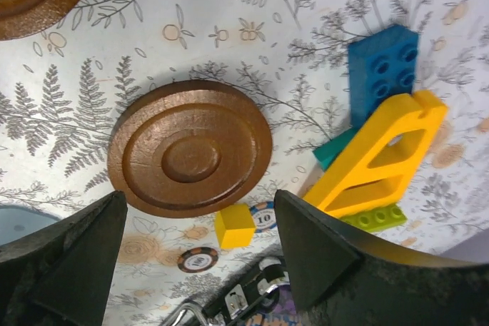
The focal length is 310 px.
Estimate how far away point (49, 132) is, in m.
0.18
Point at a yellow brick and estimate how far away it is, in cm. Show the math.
Location: (235, 225)
Edge pixels: (215, 232), (252, 221)
Size in the image = √((252 − 215)² + (232 − 221)²) = 39 px
Real size ≈ 3.2 cm
Distance = focal length × real size / size in the image = 310 × 3.2 / 39 = 25.4 cm
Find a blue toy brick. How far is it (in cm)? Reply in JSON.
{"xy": [382, 55], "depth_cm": 17.0}
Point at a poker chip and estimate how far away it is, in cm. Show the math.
Location: (197, 260)
Edge pixels: (178, 264), (218, 256)
Size in the image = √((218 − 178)² + (264 − 256)²) = 41 px
Real size ≈ 3.9 cm
Distance = focal length × real size / size in the image = 310 × 3.9 / 41 = 29.5 cm
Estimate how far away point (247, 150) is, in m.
0.21
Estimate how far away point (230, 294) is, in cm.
32.4
